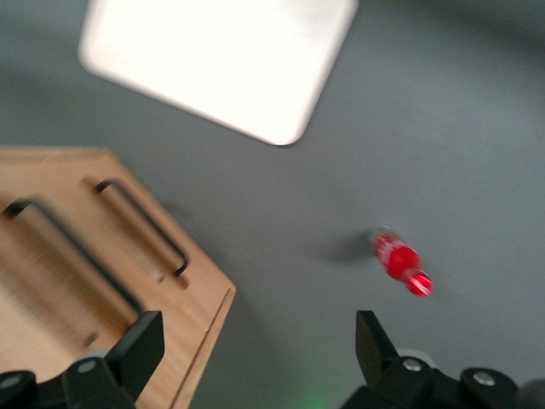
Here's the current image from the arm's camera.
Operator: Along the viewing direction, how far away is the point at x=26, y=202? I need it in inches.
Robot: Roughly 13.1in.
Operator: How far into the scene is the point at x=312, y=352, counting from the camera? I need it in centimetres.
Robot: Roughly 63.0cm.
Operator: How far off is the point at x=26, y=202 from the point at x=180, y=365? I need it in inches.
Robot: Roughly 9.4in.
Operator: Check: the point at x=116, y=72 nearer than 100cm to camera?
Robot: Yes.
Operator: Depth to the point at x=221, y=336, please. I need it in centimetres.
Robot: Roughly 63.4cm.
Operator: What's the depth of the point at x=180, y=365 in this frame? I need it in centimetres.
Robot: Roughly 37.1cm.
